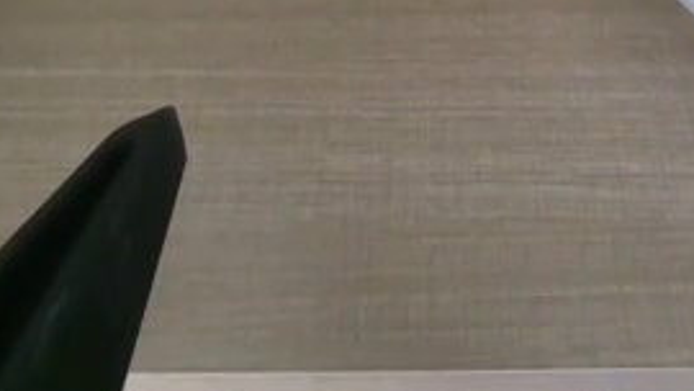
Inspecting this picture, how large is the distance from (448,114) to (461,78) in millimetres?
19

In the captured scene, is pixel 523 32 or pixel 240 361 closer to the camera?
pixel 240 361

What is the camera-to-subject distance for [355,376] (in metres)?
0.271

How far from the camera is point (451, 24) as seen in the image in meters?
0.350

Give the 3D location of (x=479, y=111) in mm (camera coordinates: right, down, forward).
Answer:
(52, -32, 322)

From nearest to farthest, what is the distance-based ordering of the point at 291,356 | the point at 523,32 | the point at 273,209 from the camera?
the point at 291,356 < the point at 273,209 < the point at 523,32

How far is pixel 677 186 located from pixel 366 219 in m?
0.114

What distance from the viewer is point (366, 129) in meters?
0.321

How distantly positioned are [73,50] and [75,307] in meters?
0.283

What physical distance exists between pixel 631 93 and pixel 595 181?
47mm

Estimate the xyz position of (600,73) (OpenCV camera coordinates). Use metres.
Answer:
(0.103, -0.049, 0.330)

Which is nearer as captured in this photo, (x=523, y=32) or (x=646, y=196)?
(x=646, y=196)

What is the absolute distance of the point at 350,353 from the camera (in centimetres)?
27.3

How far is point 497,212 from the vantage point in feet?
0.977

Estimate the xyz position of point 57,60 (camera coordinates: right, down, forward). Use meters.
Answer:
(-0.115, -0.055, 0.351)

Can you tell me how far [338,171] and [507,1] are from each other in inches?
4.45

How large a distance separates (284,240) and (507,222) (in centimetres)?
7.9

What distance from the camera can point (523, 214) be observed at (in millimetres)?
296

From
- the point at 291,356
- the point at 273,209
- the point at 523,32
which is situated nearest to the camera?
the point at 291,356

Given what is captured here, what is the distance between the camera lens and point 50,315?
8.9 cm

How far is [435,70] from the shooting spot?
336 mm

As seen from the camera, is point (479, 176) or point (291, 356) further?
point (479, 176)

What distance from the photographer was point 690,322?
0.270 m
